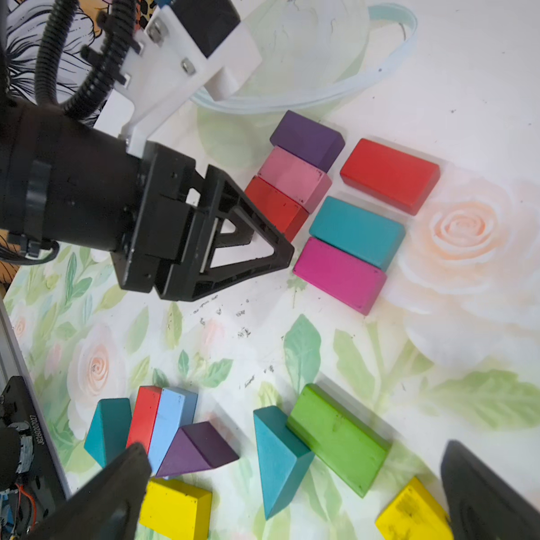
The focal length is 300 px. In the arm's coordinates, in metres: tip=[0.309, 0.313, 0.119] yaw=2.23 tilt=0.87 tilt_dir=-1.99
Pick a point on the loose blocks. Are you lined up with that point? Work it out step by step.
Loose blocks: at (336, 439)
Spot straight below the gripper: (380, 415)
Offset right in the picture ≈ -0.024 m
Offset up in the picture ≈ -0.013 m
Picture right, in the arm's axes = (cos(yaw), sin(yaw)) = (cos(2.23), sin(2.23)) = (-0.612, 0.790)
Picture up, in the arm's axes = (-sin(yaw), cos(yaw)) = (-0.790, -0.612)
Move = offset right × picture right + offset up × picture up = -0.024 × (-0.612, 0.790) + (-0.013) × (-0.790, -0.612) = (0.025, -0.011) m
New position = tip + move = (0.309, 0.313) + (0.025, -0.011) = (0.334, 0.302) m
Length of the move = √(0.025² + (-0.011)²) = 0.027 m
Lined up (within 0.02 m)? 0.027 ≥ 0.02, so no
